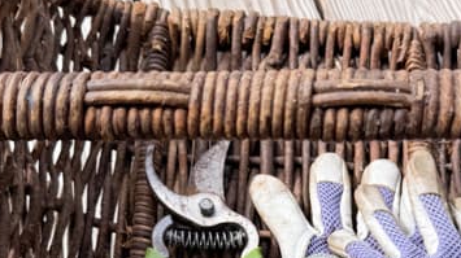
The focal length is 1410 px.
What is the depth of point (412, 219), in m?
0.915
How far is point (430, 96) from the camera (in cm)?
71.0
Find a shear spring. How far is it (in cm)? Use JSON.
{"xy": [205, 239], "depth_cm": 93.6}
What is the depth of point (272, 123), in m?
0.718
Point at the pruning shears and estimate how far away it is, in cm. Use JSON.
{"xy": [188, 234], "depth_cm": 93.4}
